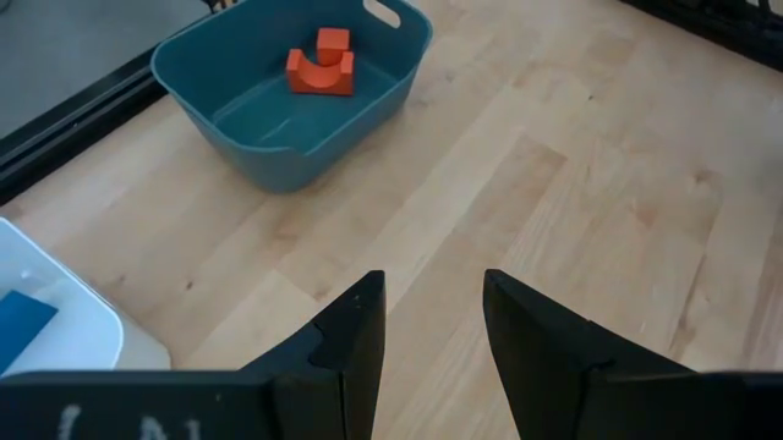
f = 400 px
In the camera picture, the jaws need to travel toward the blue block at pixel (26,313) by going down.
To be level with the blue block at pixel (26,313), the gripper must still advance 0.131 m.
The blue block at pixel (26,313) is positioned to the gripper's left.
